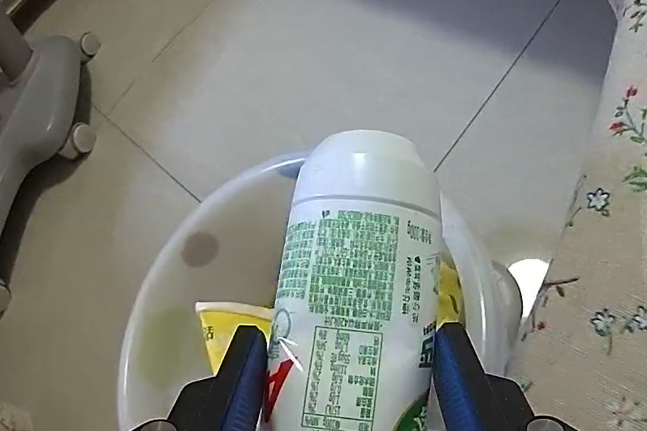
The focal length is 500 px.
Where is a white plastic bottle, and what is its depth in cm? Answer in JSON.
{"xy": [350, 352], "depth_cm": 10.7}
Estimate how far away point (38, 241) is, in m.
0.74
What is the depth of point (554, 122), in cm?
53.4
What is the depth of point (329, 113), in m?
0.64
